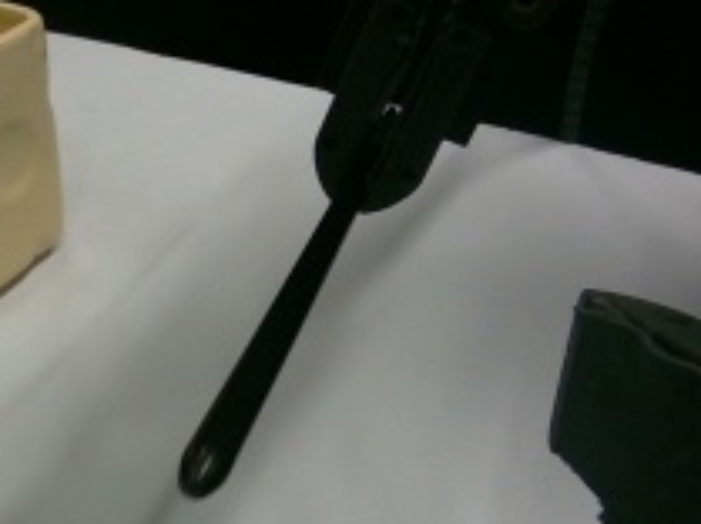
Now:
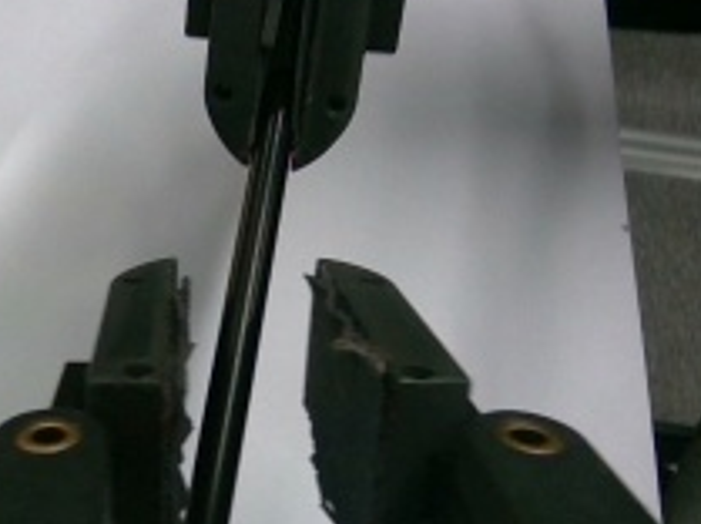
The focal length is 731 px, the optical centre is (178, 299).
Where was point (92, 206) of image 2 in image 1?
[243, 303]
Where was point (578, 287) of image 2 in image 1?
hidden
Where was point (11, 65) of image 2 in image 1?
[188, 179]
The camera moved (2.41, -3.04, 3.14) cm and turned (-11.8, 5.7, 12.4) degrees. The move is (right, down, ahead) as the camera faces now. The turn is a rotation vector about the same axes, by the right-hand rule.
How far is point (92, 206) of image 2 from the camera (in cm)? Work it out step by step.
In image 1: (243, 303)
Lens distortion: small
Corrected for the turn = (243, 303) rotated by (11.8, -5.7, -12.4) degrees = (154, 145)
Shift in x = 154 - 92 = 62 px
Pixels from centre = 154 - 178 = -24 px
Depth = (focal length * move right - pixels from centre * move ahead) / shift = (731 * 2.41 - (-24) * 3.14) / 62 = (1761.71 - (-75.36)) / 62 = 1837.07 / 62 = 29.6 cm
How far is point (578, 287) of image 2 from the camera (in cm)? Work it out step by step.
In image 1: hidden, so can't triangulate
Estimated depth ≈ 24.9 cm
